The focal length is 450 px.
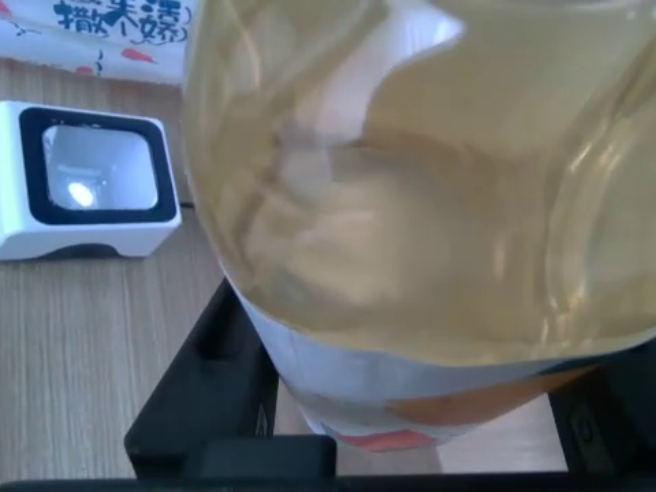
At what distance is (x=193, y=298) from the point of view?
0.398m

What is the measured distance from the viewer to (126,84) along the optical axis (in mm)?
417

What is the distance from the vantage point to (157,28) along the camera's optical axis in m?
0.390

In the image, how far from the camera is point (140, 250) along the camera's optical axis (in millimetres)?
357

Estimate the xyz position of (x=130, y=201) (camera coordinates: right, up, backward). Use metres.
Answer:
(-0.137, 0.031, -0.321)

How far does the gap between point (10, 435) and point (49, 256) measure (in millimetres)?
114

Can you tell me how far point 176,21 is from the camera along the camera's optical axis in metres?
0.393

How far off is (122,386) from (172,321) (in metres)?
0.062

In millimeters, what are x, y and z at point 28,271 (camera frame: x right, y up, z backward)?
(-204, -17, -319)

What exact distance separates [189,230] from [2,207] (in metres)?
0.154

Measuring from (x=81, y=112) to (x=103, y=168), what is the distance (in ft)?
0.139

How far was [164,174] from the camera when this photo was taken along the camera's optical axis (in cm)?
34.2

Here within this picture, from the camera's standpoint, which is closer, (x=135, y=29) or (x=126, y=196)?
(x=126, y=196)

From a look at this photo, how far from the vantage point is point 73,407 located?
310 mm

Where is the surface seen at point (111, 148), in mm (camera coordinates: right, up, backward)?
(-152, 69, -327)

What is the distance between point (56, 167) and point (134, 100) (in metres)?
0.148

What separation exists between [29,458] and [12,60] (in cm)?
29.1

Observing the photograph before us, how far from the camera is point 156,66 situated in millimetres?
405

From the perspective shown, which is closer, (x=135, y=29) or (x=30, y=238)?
(x=30, y=238)

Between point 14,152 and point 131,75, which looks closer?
point 14,152

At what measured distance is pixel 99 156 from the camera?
0.320m
